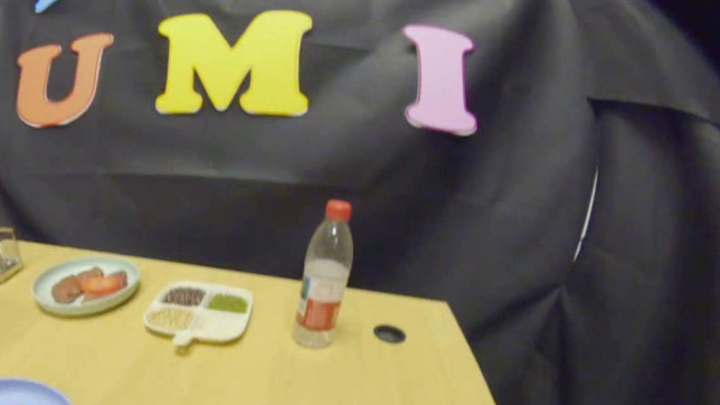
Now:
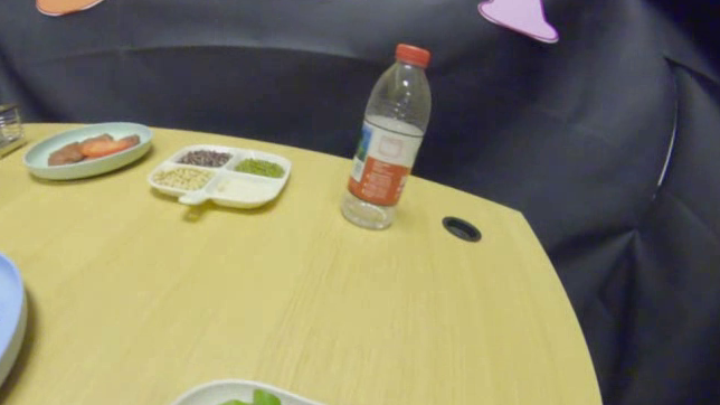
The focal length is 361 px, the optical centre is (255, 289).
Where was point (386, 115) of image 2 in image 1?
[321, 258]
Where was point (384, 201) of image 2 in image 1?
[323, 328]
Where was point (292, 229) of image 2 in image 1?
[257, 357]
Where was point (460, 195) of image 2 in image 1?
[390, 298]
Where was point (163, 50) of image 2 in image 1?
[135, 179]
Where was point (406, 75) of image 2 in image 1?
[334, 227]
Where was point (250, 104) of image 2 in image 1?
[213, 231]
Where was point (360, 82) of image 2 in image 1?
[305, 204]
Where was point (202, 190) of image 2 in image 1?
[187, 330]
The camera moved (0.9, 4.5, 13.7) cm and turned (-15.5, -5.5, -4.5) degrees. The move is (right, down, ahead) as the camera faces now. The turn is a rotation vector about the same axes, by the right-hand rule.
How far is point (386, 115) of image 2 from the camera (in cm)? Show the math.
Match in image 1: (321, 258)
Lens distortion: too large to triangulate
Estimated depth ~ 29.2 cm
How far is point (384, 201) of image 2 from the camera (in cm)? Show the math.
Match in image 1: (323, 328)
Lens distortion: too large to triangulate
Estimated depth ~ 36.0 cm
